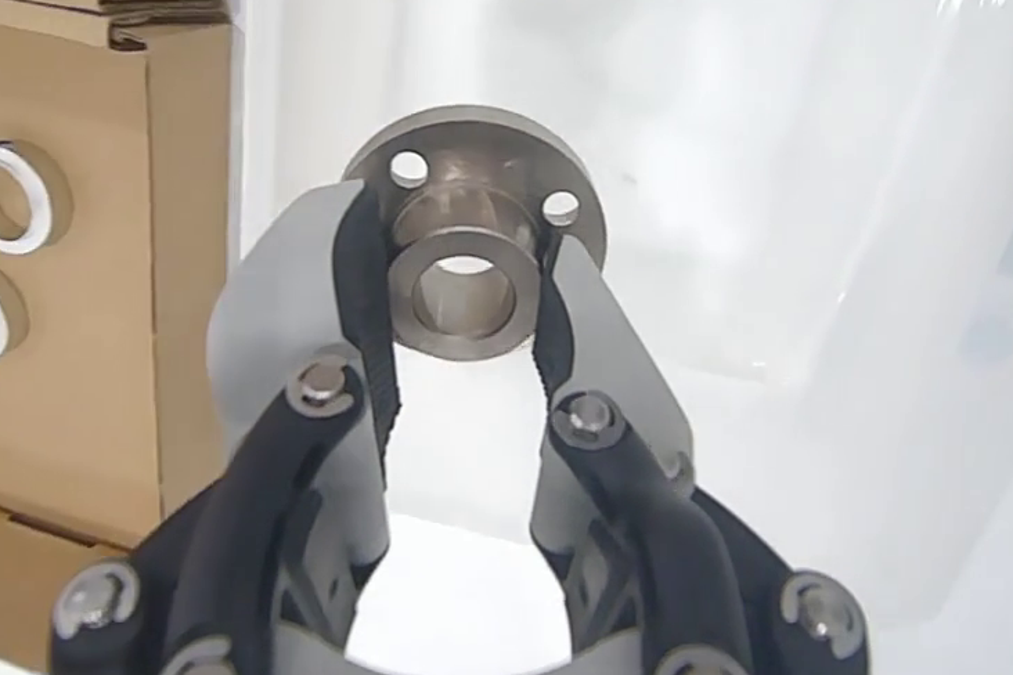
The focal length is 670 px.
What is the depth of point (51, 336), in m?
0.32
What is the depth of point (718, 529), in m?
0.08
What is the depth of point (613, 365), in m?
0.10
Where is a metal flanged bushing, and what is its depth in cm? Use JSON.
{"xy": [473, 187], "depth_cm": 12.8}
